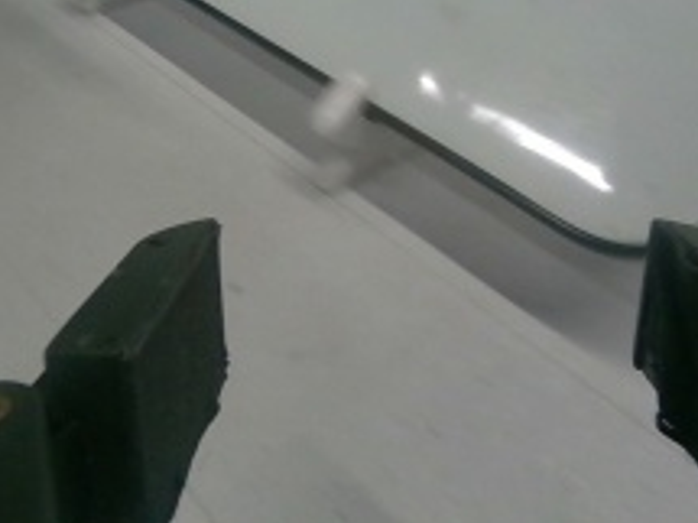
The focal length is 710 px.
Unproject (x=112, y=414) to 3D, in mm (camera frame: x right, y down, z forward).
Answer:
(-23, 15, 69)

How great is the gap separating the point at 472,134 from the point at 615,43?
0.05 m

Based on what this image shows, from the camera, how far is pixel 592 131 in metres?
0.19

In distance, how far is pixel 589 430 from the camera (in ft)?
0.59

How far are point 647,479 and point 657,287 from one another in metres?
0.10

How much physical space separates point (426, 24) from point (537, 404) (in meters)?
0.12

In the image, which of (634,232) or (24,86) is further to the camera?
(24,86)

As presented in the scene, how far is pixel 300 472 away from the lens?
0.568 ft

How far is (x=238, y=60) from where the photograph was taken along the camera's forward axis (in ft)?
0.98

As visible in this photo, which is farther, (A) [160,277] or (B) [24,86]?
(B) [24,86]

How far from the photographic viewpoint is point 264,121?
0.881 feet

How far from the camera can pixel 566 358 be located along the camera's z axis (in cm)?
19.4

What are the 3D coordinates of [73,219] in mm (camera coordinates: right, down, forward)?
(-91, -14, 234)

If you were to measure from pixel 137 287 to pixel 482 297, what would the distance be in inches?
5.63

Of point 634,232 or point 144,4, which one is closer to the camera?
point 634,232

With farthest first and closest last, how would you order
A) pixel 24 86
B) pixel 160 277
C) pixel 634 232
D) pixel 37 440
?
pixel 24 86 → pixel 634 232 → pixel 160 277 → pixel 37 440

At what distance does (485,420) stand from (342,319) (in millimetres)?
49

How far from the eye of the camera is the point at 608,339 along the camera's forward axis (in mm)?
199

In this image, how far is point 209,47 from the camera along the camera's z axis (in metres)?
0.31

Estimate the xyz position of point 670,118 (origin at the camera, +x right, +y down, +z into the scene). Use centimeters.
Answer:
(8.3, -3.7, 17.7)

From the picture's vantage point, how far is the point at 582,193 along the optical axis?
0.18 metres

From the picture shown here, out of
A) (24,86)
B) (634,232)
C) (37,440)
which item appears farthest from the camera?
(24,86)

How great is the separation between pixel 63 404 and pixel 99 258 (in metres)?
0.16
